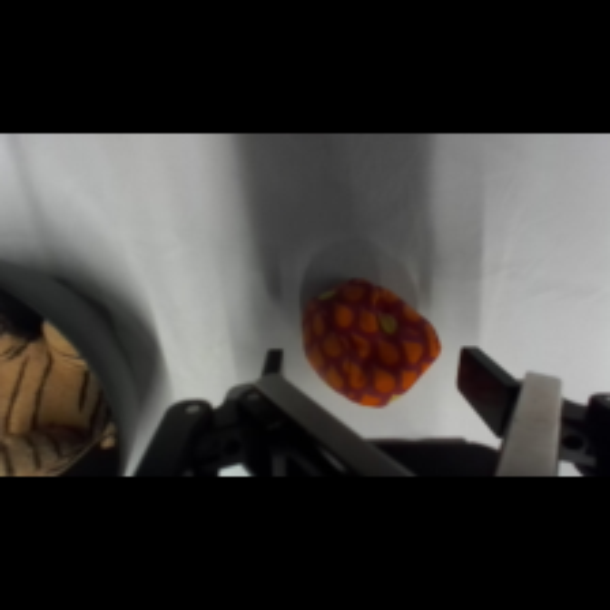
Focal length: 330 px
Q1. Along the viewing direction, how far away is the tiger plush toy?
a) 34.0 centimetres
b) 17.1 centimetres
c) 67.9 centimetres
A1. b

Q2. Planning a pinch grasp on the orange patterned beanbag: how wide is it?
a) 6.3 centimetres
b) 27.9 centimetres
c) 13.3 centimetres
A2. a

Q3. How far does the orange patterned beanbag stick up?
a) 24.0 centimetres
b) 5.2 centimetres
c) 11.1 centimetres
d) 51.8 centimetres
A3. b

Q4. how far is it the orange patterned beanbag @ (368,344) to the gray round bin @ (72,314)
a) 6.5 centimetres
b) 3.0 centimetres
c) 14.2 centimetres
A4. c

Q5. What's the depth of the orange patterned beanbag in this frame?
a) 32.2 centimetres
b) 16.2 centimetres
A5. b

